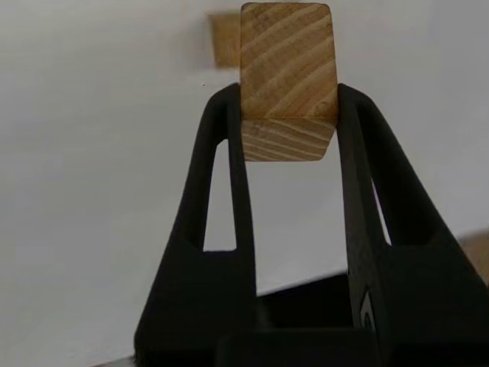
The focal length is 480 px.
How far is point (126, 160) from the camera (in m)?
0.338
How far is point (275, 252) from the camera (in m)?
0.382
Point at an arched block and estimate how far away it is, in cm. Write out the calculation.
Pixel: (224, 40)
Edge pixels: (222, 13), (230, 69)
Size in pixels = √((230 − 222)² + (69 − 13)²) = 57 px
Physical size ≈ 3.7 cm
Depth = focal length × physical size ÷ size in pixels = 480 × 3.7 ÷ 57 = 31.2 cm
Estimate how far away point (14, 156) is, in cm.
32.4
